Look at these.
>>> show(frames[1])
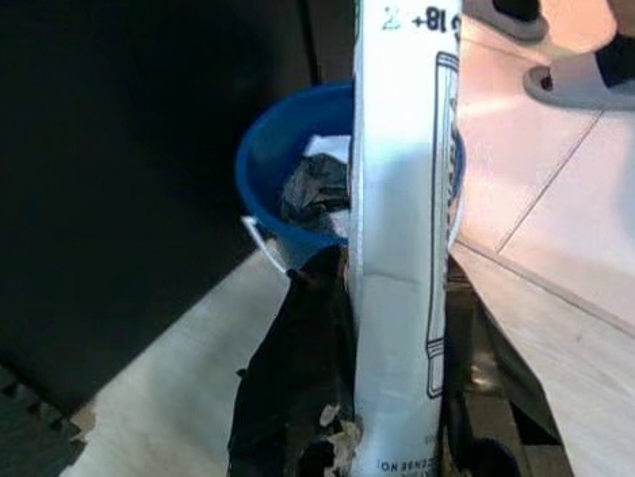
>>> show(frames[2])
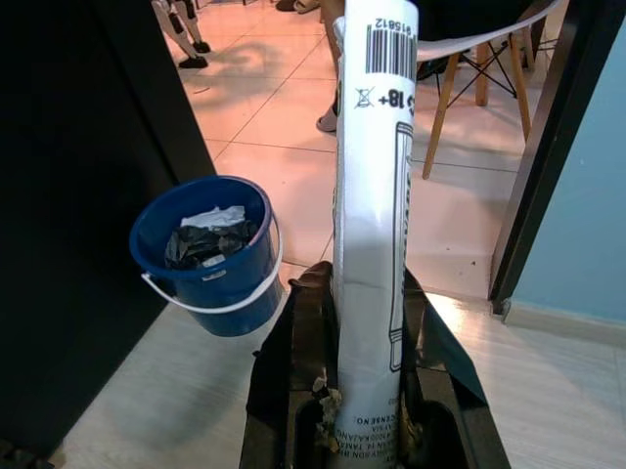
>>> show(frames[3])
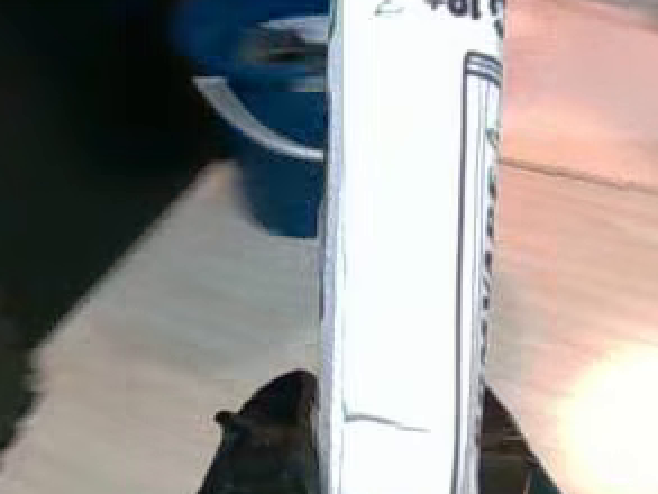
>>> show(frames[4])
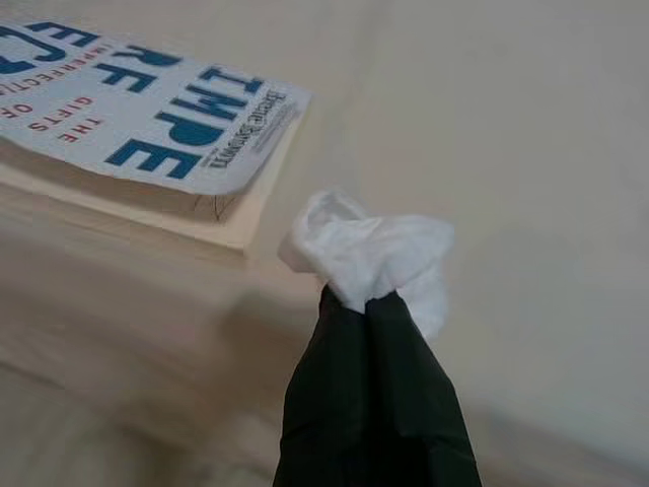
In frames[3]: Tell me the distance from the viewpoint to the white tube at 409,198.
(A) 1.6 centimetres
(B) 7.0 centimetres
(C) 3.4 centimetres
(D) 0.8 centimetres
B
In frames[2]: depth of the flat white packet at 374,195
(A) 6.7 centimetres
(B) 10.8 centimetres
A
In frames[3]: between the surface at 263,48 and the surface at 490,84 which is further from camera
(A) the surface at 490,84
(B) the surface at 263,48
B
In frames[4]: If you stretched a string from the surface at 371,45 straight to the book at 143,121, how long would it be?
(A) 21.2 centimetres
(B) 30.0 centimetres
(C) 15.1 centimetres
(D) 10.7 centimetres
A
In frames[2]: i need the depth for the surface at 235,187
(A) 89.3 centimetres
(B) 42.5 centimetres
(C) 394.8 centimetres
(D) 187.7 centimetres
A
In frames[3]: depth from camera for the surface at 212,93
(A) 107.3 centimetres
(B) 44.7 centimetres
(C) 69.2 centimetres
A
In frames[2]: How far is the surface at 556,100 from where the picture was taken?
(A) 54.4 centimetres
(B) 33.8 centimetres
A
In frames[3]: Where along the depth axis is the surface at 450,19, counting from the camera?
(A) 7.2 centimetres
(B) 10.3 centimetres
A
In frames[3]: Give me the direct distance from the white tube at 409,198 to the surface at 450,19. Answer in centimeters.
1.4 centimetres.
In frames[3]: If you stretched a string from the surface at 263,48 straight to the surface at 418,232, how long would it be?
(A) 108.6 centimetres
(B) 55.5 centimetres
A
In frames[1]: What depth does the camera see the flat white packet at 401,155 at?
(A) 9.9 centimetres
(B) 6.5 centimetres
B
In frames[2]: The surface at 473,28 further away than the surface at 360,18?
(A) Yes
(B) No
A
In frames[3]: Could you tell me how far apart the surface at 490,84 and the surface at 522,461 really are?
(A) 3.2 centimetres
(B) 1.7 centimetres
A
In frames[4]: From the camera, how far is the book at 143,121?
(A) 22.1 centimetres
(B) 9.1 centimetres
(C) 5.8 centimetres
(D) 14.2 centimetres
A
